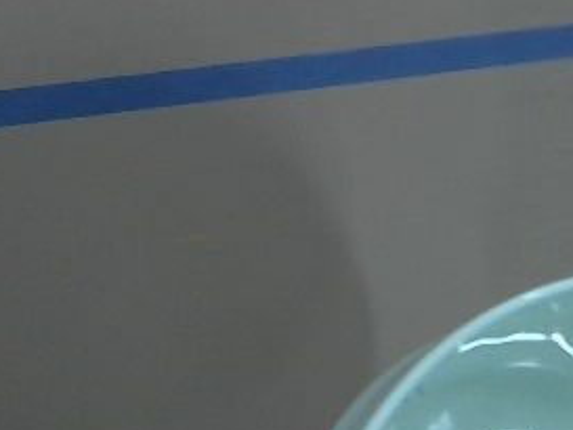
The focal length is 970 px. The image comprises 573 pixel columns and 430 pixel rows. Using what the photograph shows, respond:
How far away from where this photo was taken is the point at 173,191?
0.880ft

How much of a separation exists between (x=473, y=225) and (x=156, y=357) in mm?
98

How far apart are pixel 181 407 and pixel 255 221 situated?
0.06 meters

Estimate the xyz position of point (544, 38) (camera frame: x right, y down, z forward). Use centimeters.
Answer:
(7.7, -5.3, 29.2)

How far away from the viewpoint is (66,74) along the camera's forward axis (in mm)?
261

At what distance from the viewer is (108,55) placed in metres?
0.26

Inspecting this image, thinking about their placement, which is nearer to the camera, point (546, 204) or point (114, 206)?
point (114, 206)

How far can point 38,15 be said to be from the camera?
0.26m

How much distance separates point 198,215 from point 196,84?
0.119ft

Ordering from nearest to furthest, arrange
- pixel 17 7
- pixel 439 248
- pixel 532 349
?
pixel 532 349 → pixel 17 7 → pixel 439 248

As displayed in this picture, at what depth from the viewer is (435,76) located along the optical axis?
0.28 meters

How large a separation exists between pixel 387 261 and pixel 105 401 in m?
0.09

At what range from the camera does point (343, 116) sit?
0.28m

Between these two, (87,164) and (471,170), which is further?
(471,170)

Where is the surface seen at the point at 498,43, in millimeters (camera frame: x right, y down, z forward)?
(62, -51, 289)

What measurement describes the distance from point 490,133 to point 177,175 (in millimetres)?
93

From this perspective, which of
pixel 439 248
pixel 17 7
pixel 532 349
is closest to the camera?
pixel 532 349

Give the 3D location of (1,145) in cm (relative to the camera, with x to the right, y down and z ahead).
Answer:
(-7.7, -1.8, 25.8)

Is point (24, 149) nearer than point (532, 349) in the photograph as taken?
No

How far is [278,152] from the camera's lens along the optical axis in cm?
27.4

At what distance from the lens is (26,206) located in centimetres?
25.9

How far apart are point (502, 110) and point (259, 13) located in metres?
0.08

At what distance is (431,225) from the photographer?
0.28 m
